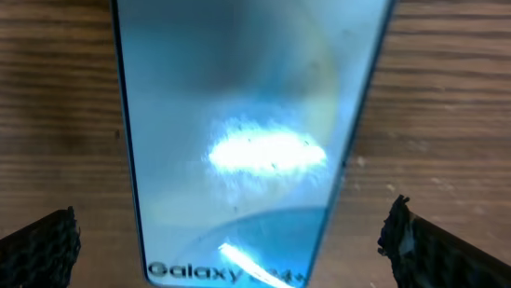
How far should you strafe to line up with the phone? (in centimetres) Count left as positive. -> -0.9
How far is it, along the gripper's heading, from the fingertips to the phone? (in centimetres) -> 2.3
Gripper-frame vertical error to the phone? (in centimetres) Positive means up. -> 5.7
